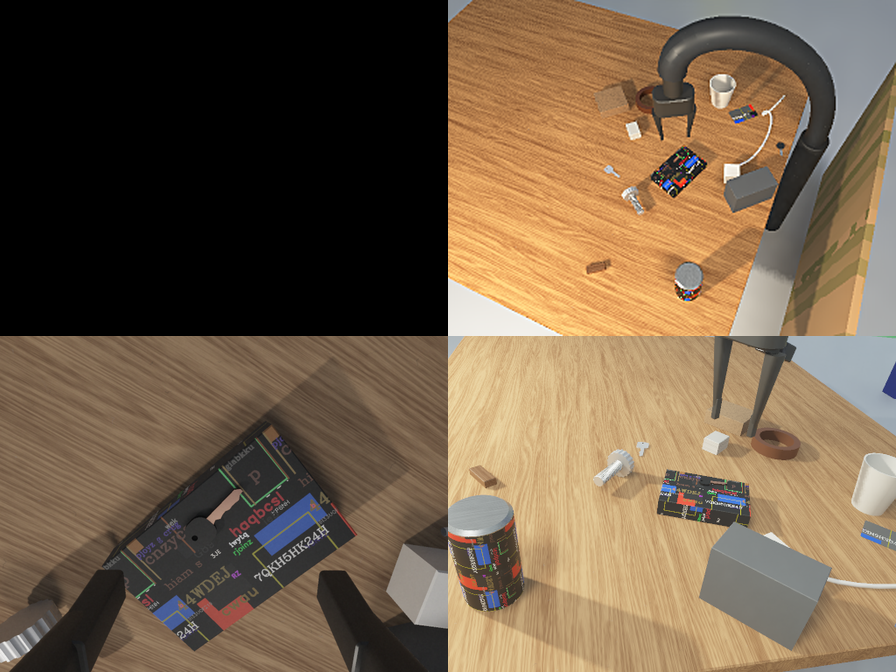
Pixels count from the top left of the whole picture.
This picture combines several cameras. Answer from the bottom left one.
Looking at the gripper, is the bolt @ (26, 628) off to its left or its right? left
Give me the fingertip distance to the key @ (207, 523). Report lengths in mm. 103 mm
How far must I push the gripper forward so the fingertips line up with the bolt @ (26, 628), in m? 0.089 m
